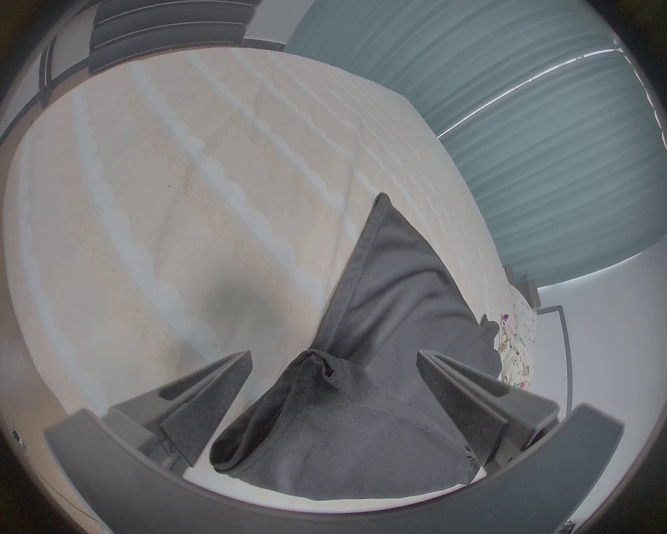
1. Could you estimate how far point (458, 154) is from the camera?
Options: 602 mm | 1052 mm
1052 mm
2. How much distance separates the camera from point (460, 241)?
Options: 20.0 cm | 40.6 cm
40.6 cm
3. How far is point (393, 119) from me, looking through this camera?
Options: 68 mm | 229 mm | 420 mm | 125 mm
420 mm
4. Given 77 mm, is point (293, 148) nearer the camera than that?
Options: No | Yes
No
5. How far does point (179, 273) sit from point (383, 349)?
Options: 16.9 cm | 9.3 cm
16.9 cm
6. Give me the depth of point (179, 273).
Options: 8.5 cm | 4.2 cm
8.5 cm
